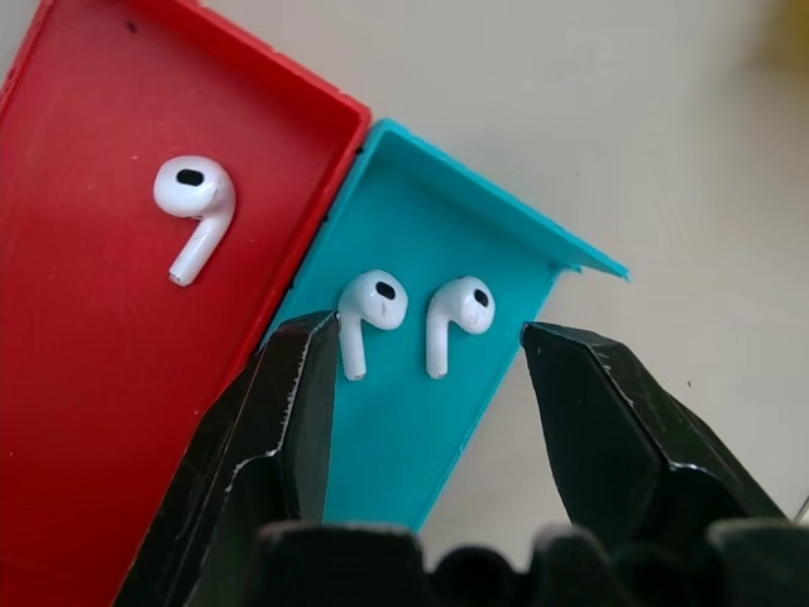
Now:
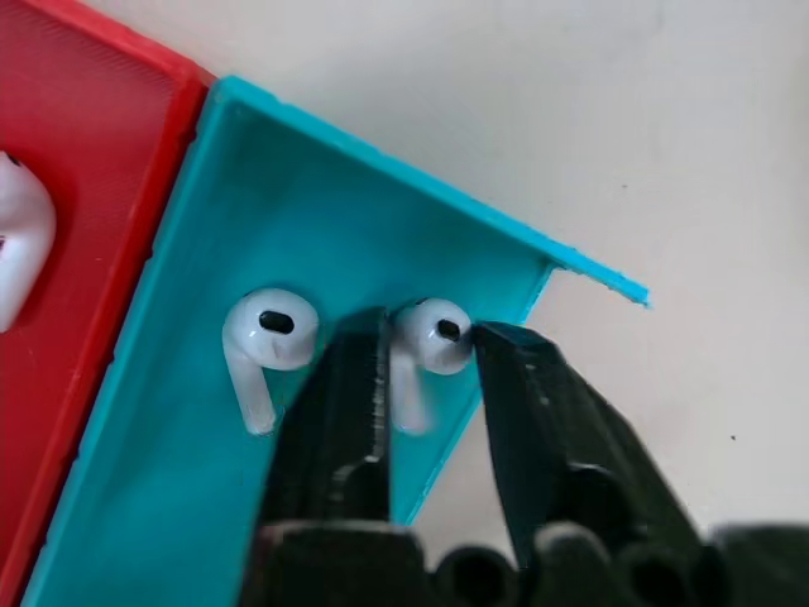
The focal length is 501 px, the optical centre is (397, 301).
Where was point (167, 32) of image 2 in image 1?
[268, 34]
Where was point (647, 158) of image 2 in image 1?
[606, 126]
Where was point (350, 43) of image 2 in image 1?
[388, 43]
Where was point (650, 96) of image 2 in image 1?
[602, 80]
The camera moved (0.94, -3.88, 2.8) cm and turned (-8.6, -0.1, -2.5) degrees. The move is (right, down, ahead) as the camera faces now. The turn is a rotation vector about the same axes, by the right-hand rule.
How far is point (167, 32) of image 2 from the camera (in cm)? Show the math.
Match in image 1: (268, 34)
Lens distortion: small
Without the rotation = (268, 34) rotated by (8.6, 0.1, 2.5) degrees = (271, -78)
Disparity in y = -78 - 32 = -110 px
Pixels from centre = -78 - 301 = -379 px
Depth = (focal length * move down - pixels from centre * move ahead) / disparity = (501 * (-3.88) - (-379) * 2.8) / (-110) = (-1943.88 - (-1061.2)) / (-110) = -882.68 / (-110) = 8.0 cm
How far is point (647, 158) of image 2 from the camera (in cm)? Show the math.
Match in image 1: (606, 126)
Lens distortion: small
Without the rotation = (606, 126) rotated by (8.6, 0.1, 2.5) degrees = (631, 46)
Disparity in y = 46 - 158 = -112 px
Pixels from centre = 46 - 301 = -255 px
Depth = (focal length * move down - pixels from centre * move ahead) / disparity = (501 * (-3.88) - (-255) * 2.8) / (-112) = (-1943.88 - (-714)) / (-112) = -1229.88 / (-112) = 11.0 cm
